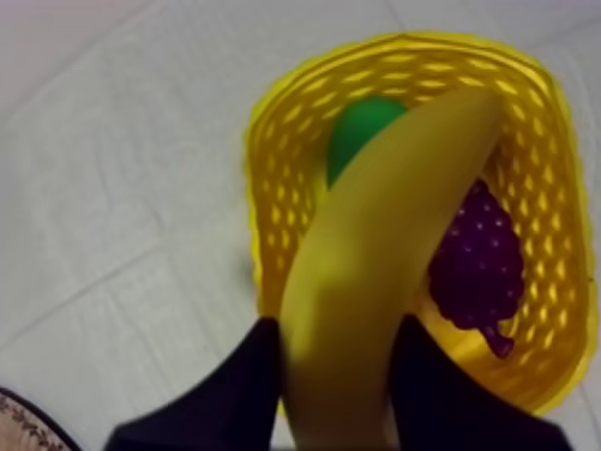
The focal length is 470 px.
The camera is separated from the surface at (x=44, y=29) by 40 cm.
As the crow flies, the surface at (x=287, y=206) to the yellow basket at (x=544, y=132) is 16 cm.
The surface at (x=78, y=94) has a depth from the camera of 38 cm.
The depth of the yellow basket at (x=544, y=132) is 25 cm.
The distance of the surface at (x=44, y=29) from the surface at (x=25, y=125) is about 10 cm.
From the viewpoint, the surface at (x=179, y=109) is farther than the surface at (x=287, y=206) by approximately 9 cm.
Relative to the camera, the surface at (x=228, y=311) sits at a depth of 34 cm.
